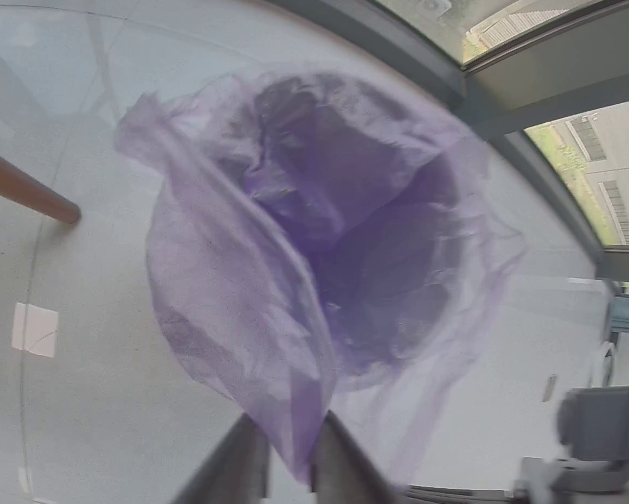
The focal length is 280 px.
> What is the distance between the spot at (70, 45) and the spot at (305, 32), measured point to point? Answer in mm.
387 mm
> I want to know how far the spot at (211, 64) is from the camera. Answer in mm.
367 mm
> What's the distance to the spot at (70, 45) from the camera position? Answer in mm.
267 mm
> How far is the spot at (305, 32) from where the picture was taken? Answer in mm.
439 mm
> I'd like the distance from the camera to the spot at (388, 50). Answer in mm.
482 mm
> depth of the spot at (70, 447)
Answer in mm.
262 mm
> Tell me how far into the scene the spot at (92, 485) sits, measured from the camera. Answer in mm.
268 mm
